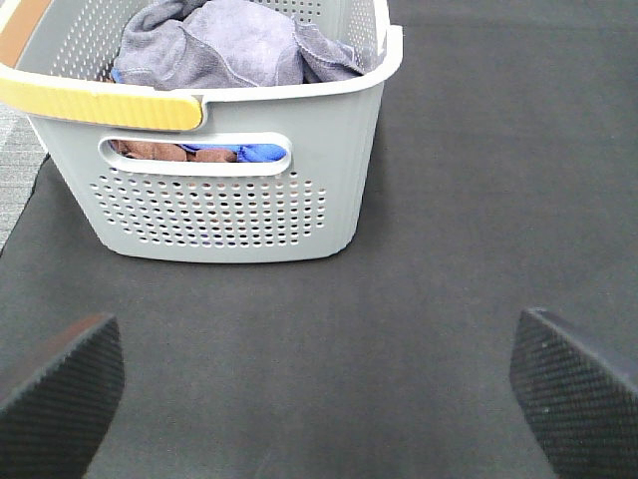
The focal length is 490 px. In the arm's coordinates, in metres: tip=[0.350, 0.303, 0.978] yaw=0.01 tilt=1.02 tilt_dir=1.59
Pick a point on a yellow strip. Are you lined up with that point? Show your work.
Yellow strip: at (100, 100)
Where the gripper would land if lowered straight down: below the image
Offset right in the image ≈ -0.120 m
Offset up in the image ≈ 0.172 m
Image right, in the arm's axes = (cos(yaw), sin(yaw)) = (cos(0.01), sin(0.01)) = (1.000, 0.010)
Image up, in the arm's axes = (-sin(yaw), cos(yaw)) = (-0.010, 1.000)
Move = offset right × image right + offset up × image up = -0.120 × (1.000, 0.010) + 0.172 × (-0.010, 1.000) = (-0.122, 0.171) m
Target = tip + move = (0.350, 0.303) + (-0.122, 0.171) = (0.228, 0.474) m
Distance to move = √((-0.122)² + 0.171²) = 0.210 m
Lined up (within 0.02 m)? 0.210 ≥ 0.02, so no
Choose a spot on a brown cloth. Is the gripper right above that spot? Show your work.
Brown cloth: at (163, 152)
Where the gripper would land if lowered straight down: below the image
Offset right in the image ≈ -0.130 m
Offset up in the image ≈ 0.261 m
Image right, in the arm's axes = (cos(yaw), sin(yaw)) = (cos(0.01), sin(0.01)) = (1.000, 0.010)
Image up, in the arm's axes = (-sin(yaw), cos(yaw)) = (-0.010, 1.000)
Move = offset right × image right + offset up × image up = -0.130 × (1.000, 0.010) + 0.261 × (-0.010, 1.000) = (-0.133, 0.260) m
Target = tip + move = (0.350, 0.303) + (-0.133, 0.260) = (0.217, 0.563) m
Distance to move = √((-0.133)² + 0.260²) = 0.292 m
Lined up (within 0.02 m)? 0.292 ≥ 0.02, so no
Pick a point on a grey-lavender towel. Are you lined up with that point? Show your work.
Grey-lavender towel: at (230, 45)
Where the gripper would land if lowered straight down: below the image
Offset right in the image ≈ -0.085 m
Offset up in the image ≈ 0.396 m
Image right, in the arm's axes = (cos(yaw), sin(yaw)) = (cos(0.01), sin(0.01)) = (1.000, 0.010)
Image up, in the arm's axes = (-sin(yaw), cos(yaw)) = (-0.010, 1.000)
Move = offset right × image right + offset up × image up = -0.085 × (1.000, 0.010) + 0.396 × (-0.010, 1.000) = (-0.089, 0.395) m
Target = tip + move = (0.350, 0.303) + (-0.089, 0.395) = (0.261, 0.698) m
Distance to move = √((-0.089)² + 0.395²) = 0.405 m
Lined up (within 0.02 m)? 0.405 ≥ 0.02, so no
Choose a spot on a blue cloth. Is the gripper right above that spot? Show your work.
Blue cloth: at (261, 154)
Where the gripper would land if lowered straight down: below the image
Offset right in the image ≈ -0.044 m
Offset up in the image ≈ 0.256 m
Image right, in the arm's axes = (cos(yaw), sin(yaw)) = (cos(0.01), sin(0.01)) = (1.000, 0.010)
Image up, in the arm's axes = (-sin(yaw), cos(yaw)) = (-0.010, 1.000)
Move = offset right × image right + offset up × image up = -0.044 × (1.000, 0.010) + 0.256 × (-0.010, 1.000) = (-0.047, 0.256) m
Target = tip + move = (0.350, 0.303) + (-0.047, 0.256) = (0.303, 0.559) m
Distance to move = √((-0.047)² + 0.256²) = 0.260 m
Lined up (within 0.02 m)? 0.260 ≥ 0.02, so no
